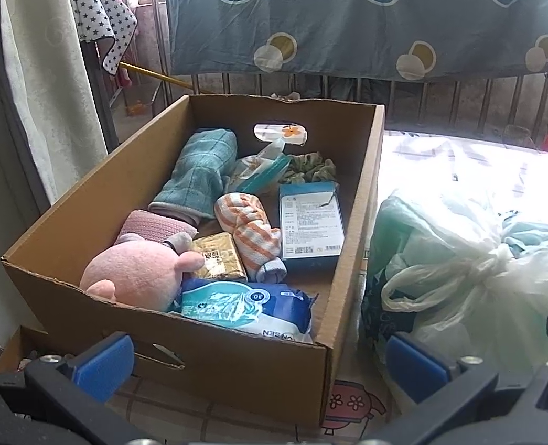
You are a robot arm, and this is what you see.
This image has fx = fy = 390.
**The blue packet at pixel (309, 223) is less than 20 centimetres from camera, true? Write 1 for yes and 0 for no.**
0

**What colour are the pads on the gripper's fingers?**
The gripper's finger pads are blue.

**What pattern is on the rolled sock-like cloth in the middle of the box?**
Orange and white stripes

**I want to know how far the teal towel at pixel (196, 173) is from point (213, 369).**
27.0 centimetres

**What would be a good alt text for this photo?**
An open cardboard box holding a plush toy, rolled cloths and packets sits beside a tied plastic bag, with a gripper's fingers in front.

